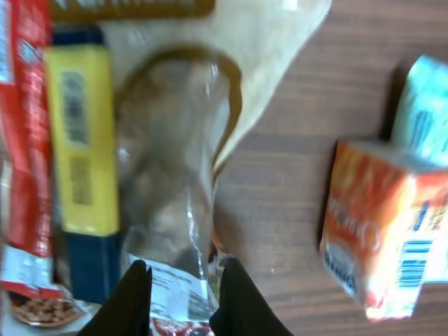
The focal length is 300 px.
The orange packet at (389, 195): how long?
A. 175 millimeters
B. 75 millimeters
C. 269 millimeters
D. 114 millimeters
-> B. 75 millimeters
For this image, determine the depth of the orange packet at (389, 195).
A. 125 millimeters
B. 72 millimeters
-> A. 125 millimeters
